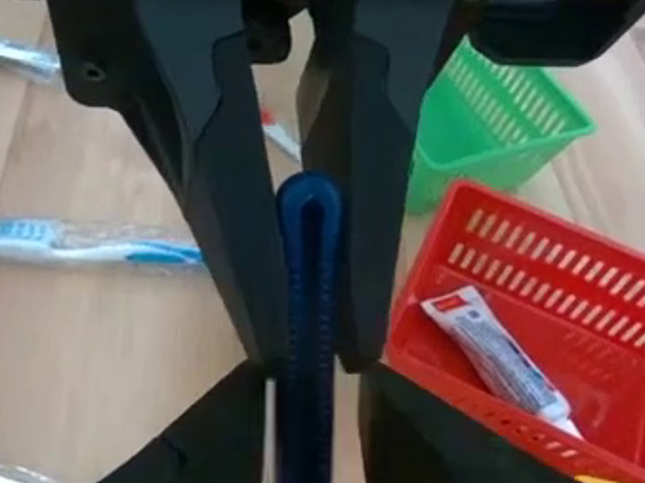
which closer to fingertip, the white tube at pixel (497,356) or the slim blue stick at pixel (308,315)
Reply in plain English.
The slim blue stick is the closer one.
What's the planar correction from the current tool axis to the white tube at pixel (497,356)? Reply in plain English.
Move the gripper 10.1 cm to the right and 8.4 cm down.
